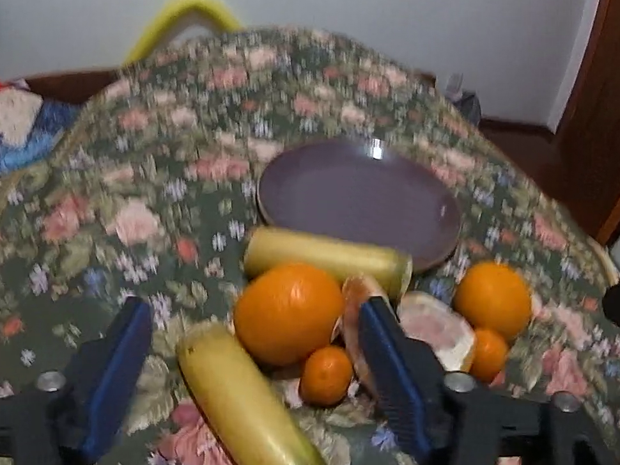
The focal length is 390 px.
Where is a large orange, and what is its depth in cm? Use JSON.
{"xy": [286, 315], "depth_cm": 20.3}
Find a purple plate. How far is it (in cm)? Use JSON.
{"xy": [349, 190], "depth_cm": 38.3}
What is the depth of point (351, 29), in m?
1.506
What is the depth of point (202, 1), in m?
1.339
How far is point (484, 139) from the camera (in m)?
0.599
